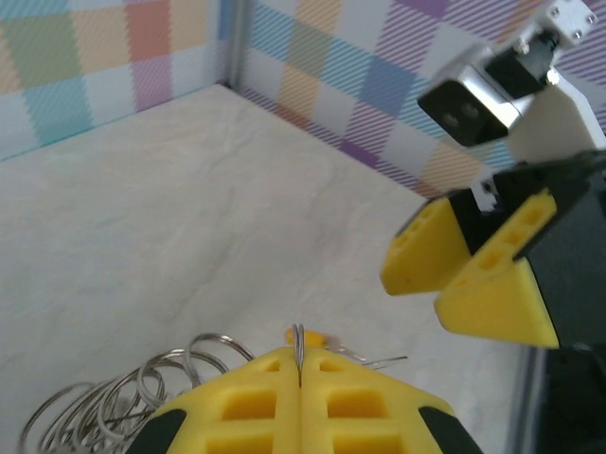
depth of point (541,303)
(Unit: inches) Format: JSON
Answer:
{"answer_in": 5.0}
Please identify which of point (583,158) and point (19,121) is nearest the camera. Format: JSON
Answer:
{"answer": "point (583,158)"}
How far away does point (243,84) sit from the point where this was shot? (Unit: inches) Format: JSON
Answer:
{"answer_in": 33.7}
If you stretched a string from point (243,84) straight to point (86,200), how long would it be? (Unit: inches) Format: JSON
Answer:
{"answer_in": 19.5}
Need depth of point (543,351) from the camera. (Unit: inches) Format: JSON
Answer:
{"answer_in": 18.3}
